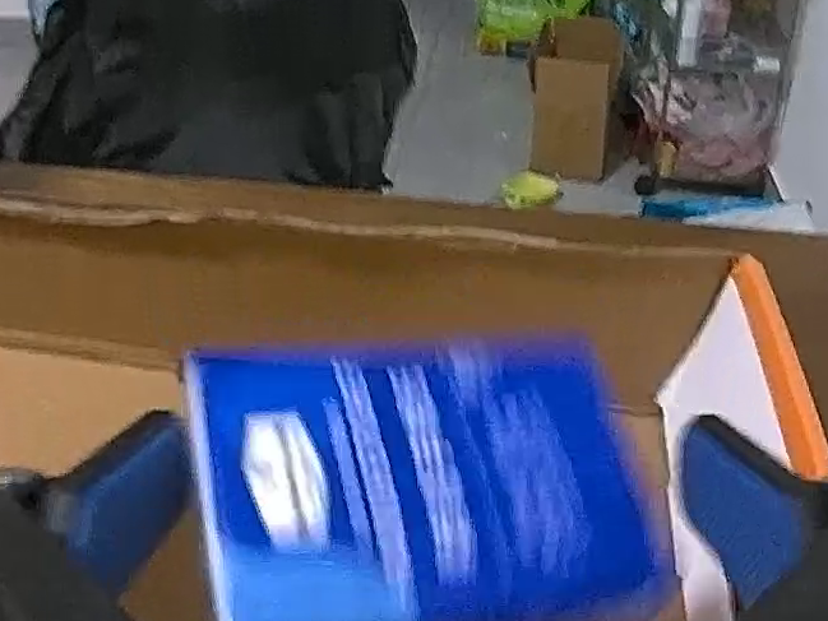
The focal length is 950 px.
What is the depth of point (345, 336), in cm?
32.8
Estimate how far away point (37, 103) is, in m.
1.14
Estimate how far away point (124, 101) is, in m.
1.21
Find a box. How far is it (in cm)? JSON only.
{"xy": [578, 59], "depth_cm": 205.6}
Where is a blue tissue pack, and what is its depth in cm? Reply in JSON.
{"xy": [430, 501], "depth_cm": 12.3}
